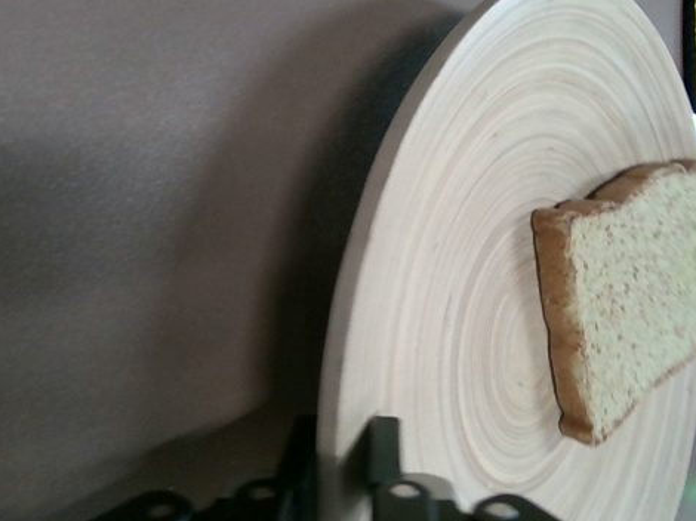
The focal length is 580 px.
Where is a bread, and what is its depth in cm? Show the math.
Location: (650, 286)
Opposite edges: (626, 169), (657, 384)
Span in pixels = √((657 − 626)² + (384 − 169)²) = 217 px
Physical span ≈ 11.4 cm
Distance = focal length × physical span / span in pixels = 580 × 11.4 / 217 = 30.5 cm
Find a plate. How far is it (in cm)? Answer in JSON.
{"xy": [495, 264], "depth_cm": 22.7}
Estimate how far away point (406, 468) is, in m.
0.18
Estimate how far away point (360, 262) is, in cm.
14.0
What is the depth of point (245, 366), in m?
0.16
